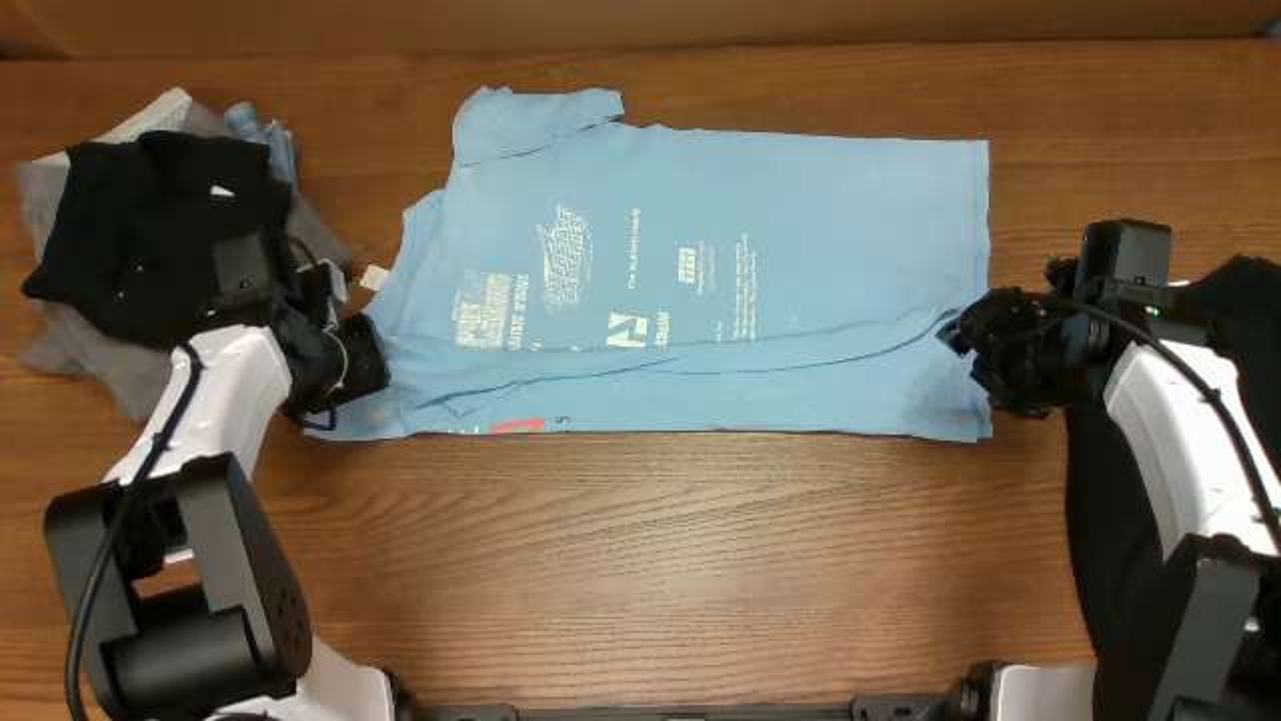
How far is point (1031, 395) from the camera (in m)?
0.776
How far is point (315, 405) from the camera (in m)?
0.815
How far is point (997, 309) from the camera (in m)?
0.765
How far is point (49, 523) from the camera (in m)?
0.442
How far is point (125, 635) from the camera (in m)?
0.445
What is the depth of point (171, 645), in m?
0.450
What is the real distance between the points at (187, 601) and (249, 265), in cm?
31.7
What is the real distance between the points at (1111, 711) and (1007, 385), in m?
0.343
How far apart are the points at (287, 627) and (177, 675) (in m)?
0.054
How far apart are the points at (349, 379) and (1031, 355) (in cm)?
57.5
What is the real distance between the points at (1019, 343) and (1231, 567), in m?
0.339
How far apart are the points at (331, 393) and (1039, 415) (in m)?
0.610
